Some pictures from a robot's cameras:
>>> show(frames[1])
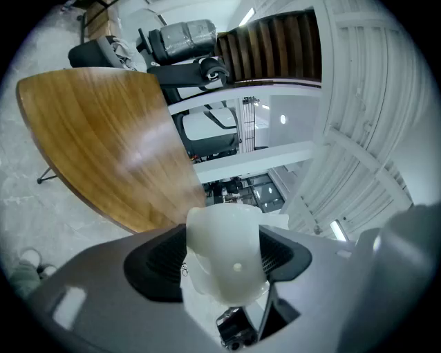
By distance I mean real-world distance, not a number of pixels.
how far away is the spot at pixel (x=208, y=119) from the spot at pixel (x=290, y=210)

11.9 ft

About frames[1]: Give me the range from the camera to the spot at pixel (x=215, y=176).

4.9 ft

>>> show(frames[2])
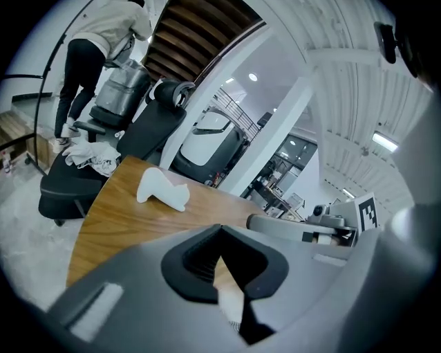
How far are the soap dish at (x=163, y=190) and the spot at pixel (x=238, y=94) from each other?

26.0 ft

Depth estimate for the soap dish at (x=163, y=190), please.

0.9 ft

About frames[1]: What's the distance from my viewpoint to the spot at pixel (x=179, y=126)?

4.6 ft

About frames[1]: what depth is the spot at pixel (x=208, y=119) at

4.7 ft

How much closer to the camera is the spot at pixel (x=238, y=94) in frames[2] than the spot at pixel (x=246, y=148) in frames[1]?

6.0 ft

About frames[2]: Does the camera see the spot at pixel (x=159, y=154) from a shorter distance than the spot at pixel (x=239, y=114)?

yes

